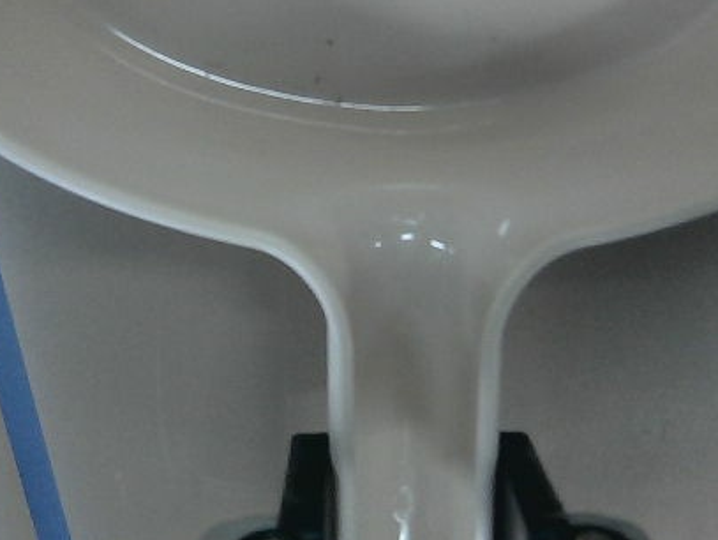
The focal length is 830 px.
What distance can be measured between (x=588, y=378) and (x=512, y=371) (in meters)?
0.021

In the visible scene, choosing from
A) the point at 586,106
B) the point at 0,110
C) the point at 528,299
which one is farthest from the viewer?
the point at 528,299

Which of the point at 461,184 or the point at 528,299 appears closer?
the point at 461,184

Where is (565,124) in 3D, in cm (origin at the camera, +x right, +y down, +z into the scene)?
(4.7, -3.3, 19.0)

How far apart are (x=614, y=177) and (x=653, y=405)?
9.2 centimetres

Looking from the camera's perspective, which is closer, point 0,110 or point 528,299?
point 0,110

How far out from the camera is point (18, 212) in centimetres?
20.4

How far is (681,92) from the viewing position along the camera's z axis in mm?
182

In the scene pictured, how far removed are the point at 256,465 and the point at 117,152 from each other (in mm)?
108

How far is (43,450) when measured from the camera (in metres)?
0.229

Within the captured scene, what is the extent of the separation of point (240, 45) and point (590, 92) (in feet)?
0.269

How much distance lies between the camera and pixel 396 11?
18.6cm

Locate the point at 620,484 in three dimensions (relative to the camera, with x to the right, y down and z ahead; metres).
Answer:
(0.074, 0.061, 0.234)

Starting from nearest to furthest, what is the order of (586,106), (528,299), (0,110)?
1. (0,110)
2. (586,106)
3. (528,299)

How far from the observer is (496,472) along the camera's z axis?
0.150 metres

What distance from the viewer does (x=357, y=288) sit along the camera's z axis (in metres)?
0.156

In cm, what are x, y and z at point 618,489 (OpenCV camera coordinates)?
(7.4, 6.2, 23.4)

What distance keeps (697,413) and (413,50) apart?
125 mm

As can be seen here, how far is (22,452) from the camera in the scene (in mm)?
229

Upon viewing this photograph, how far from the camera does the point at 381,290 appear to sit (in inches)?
6.20

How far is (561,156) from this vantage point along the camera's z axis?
0.173m

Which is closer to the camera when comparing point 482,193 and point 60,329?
point 482,193

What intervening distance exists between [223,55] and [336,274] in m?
0.069
